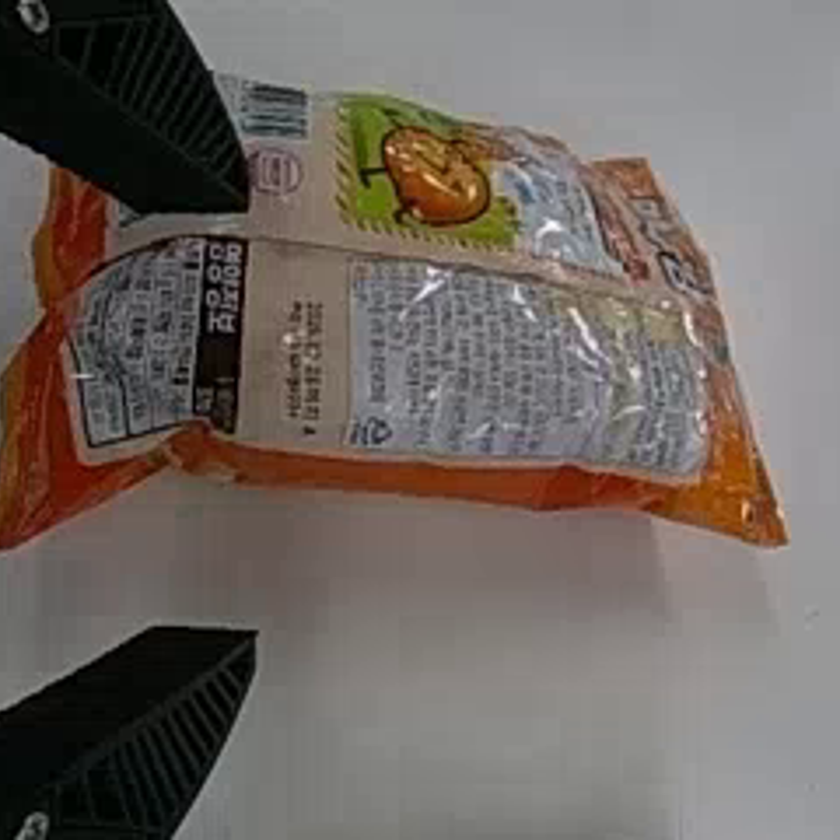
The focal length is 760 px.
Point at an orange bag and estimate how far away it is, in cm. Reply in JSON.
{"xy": [484, 369], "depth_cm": 20.5}
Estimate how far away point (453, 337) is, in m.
0.204
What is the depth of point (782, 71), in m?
0.463
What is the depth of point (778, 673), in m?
0.278
